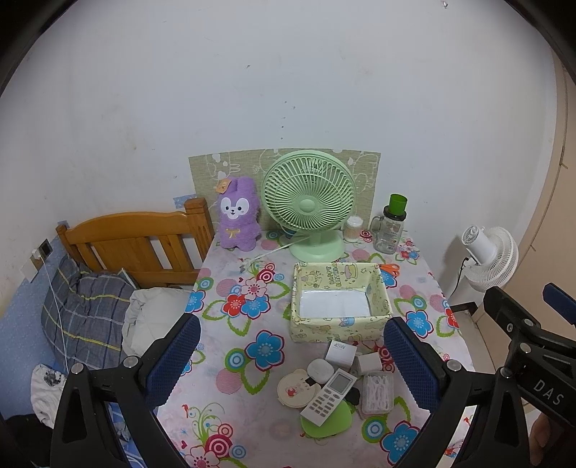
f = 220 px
Measured from the camera, pixel x=286, y=119 is fifty-four centimetres away.
Measured from the camera, pixel x=186, y=323 is ten centimetres away.
Measured from the camera, pixel x=172, y=372 is eight centimetres away.
Measured from the camera, pixel x=383, y=145 is fifty-eight centimetres away.
Measured from the camera, pixel x=401, y=264 is sixty-two centimetres away.
Measured from the camera, pixel x=227, y=418 is thirty-two centimetres away.
Relative to the camera, pixel x=400, y=172 sits at a depth of sixty-three centimetres.
The actual distance between pixel x=383, y=145 and pixel x=186, y=323 is close to sixty-nine centimetres.
